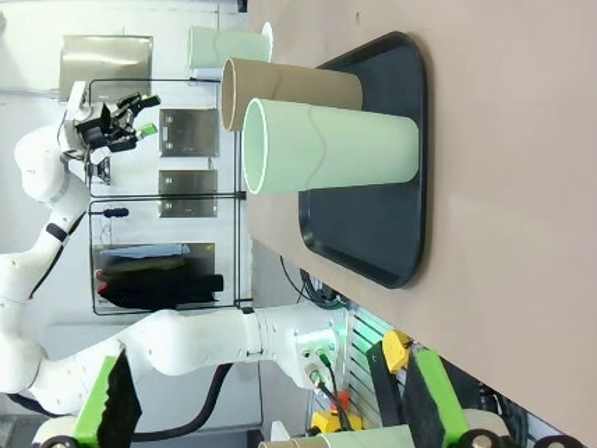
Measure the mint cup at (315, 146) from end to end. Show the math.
Actual size ≈ 17.1 cm
Edges: (243, 146), (419, 146)
Size in the image = 419 - 243 = 176 px
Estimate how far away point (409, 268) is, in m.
0.476
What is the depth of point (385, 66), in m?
0.515
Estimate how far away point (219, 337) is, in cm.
95.1
